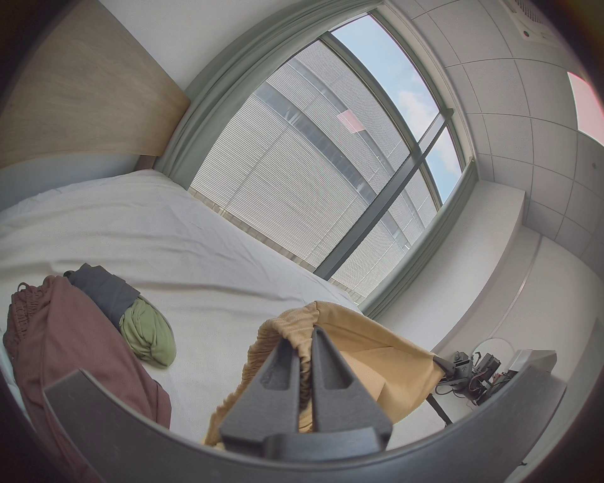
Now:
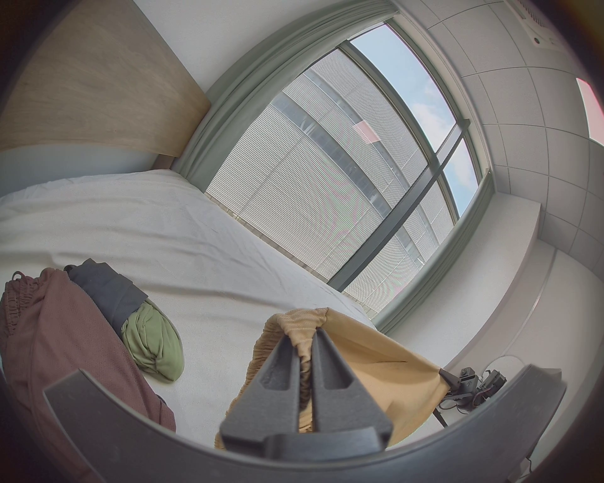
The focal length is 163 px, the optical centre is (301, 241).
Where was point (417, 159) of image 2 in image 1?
[402, 148]
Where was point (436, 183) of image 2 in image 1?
[418, 171]
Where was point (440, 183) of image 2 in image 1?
[423, 171]
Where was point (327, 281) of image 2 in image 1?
[314, 270]
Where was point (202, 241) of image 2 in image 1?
[188, 238]
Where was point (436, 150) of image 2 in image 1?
[418, 139]
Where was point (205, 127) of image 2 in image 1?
[187, 123]
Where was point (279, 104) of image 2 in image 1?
[263, 94]
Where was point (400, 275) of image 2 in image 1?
[387, 262]
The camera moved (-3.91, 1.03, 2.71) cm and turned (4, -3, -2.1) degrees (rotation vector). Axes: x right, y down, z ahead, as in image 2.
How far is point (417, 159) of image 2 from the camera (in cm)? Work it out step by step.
Match in image 1: (402, 148)
Lens distortion: too large to triangulate
Depth ≈ 130.3 cm
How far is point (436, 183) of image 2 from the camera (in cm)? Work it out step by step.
Match in image 1: (418, 171)
Lens distortion: too large to triangulate
Depth ≈ 136.0 cm
